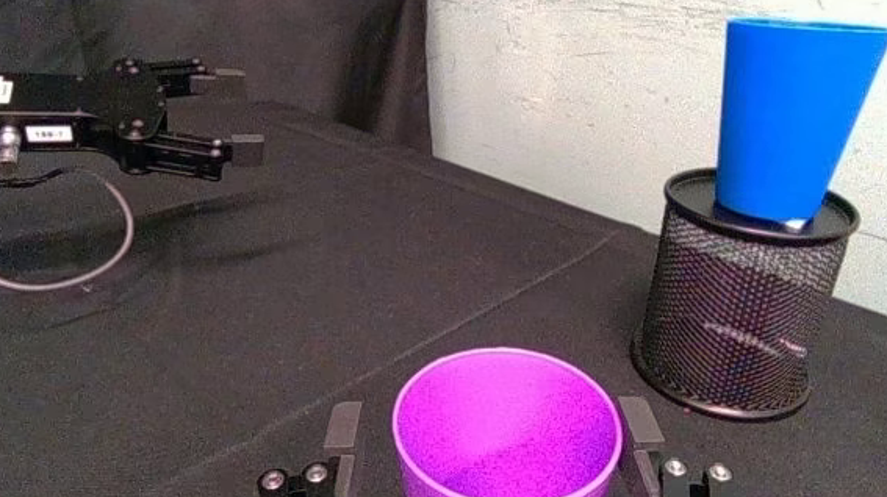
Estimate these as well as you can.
Input: Please, the length of the blue cup?
Output: Around 8.5 cm.
